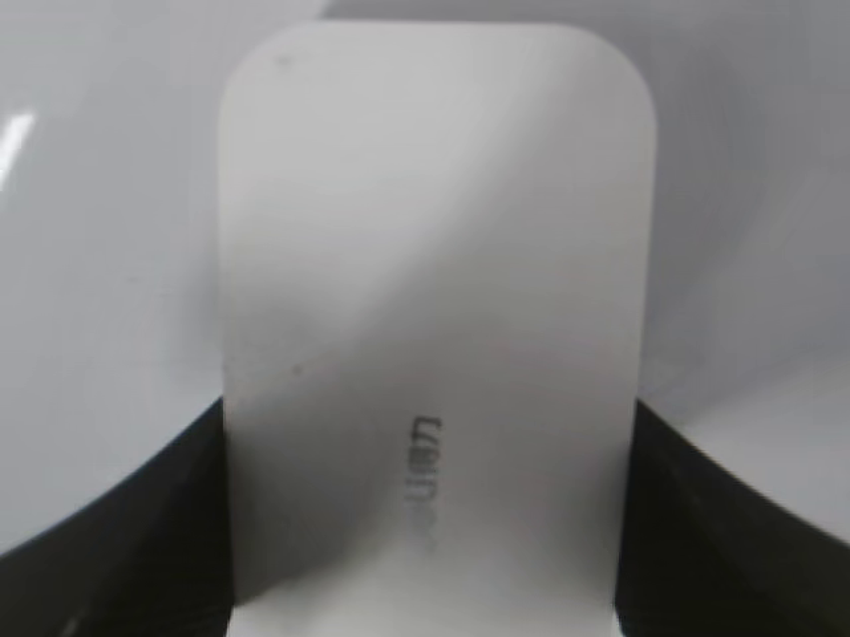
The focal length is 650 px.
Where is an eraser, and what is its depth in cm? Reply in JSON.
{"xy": [438, 305], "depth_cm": 9.2}
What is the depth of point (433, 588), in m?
0.098
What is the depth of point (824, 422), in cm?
13.5
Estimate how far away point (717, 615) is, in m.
0.072
